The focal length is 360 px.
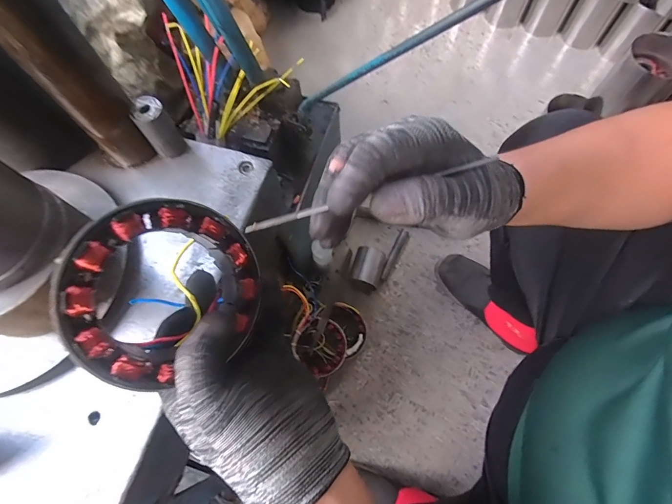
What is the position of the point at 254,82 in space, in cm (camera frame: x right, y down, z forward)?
(-12.8, -26.4, 56.9)

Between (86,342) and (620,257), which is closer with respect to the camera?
(86,342)

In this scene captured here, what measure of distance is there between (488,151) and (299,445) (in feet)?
3.31

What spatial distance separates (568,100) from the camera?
34.11 inches

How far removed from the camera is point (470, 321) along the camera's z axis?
827 mm

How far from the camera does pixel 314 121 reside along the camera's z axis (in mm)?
744

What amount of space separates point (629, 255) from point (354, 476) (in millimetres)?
388

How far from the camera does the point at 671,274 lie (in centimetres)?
39.5

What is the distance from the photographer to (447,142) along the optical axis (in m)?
0.22

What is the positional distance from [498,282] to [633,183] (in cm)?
36.9

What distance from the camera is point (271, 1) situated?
124.0cm

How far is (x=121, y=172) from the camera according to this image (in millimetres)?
484

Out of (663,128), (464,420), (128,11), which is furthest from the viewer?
(464,420)

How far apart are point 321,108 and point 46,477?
27.36 inches

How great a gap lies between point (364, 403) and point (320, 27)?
45.40 inches

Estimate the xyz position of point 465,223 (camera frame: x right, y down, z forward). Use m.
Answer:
(0.078, -0.017, 0.220)

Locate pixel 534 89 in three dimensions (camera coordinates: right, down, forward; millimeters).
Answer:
(606, -497, 1112)

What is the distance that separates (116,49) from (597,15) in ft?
4.07

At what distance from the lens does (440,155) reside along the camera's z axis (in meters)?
0.22

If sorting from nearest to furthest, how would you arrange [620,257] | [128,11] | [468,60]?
[620,257]
[128,11]
[468,60]

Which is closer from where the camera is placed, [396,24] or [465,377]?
[465,377]

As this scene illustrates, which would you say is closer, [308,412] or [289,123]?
[308,412]

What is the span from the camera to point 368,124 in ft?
3.46
